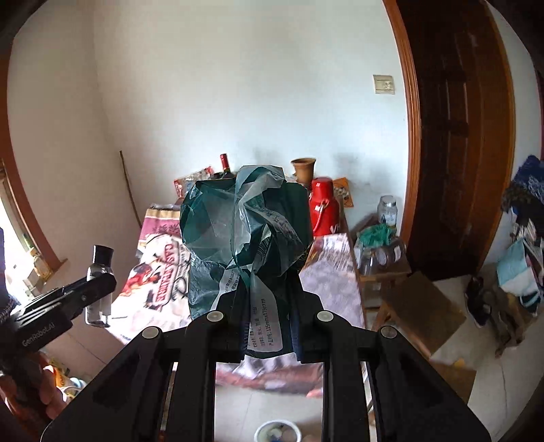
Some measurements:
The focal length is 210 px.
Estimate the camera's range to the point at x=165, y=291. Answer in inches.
22.8 in.
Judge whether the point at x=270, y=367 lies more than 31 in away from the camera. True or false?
False.
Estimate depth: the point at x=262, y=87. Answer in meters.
0.723 m.
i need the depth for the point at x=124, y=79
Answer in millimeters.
731 mm.
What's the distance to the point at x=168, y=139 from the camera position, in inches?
35.7 in.
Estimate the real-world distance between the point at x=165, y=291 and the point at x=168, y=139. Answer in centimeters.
73.5 cm.
